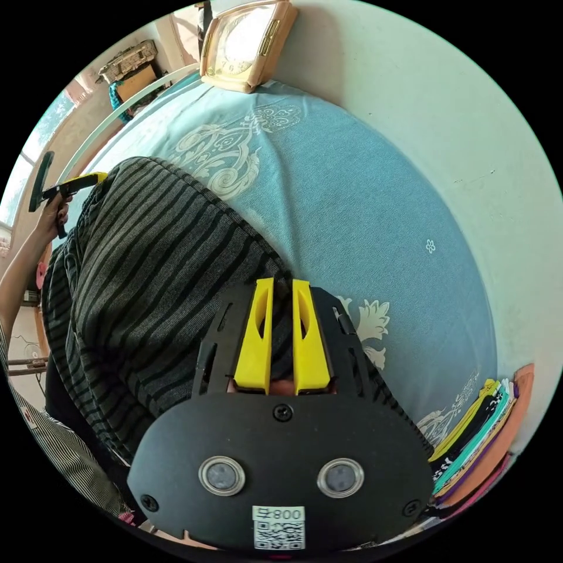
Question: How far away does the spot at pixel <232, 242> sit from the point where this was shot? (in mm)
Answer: 164

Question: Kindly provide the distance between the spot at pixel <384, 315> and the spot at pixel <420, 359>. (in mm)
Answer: 93

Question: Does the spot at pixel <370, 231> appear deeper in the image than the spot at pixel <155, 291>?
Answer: yes

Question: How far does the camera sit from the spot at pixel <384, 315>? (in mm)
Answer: 168

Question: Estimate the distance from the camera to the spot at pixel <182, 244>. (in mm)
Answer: 153

